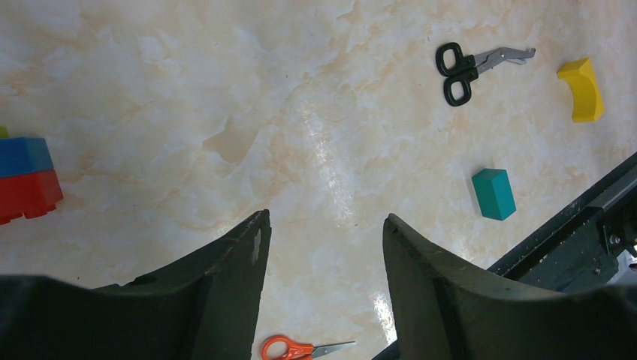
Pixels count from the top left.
The surface at [101, 211] and the teal block @ [494, 193] differ in depth, and the closer of them is the surface at [101, 211].
The actual distance between the surface at [291, 65] and the teal block @ [494, 193] is close to 24.1 centimetres.
Looking through the camera, the surface at [325, 152] is about 27.4 centimetres away.
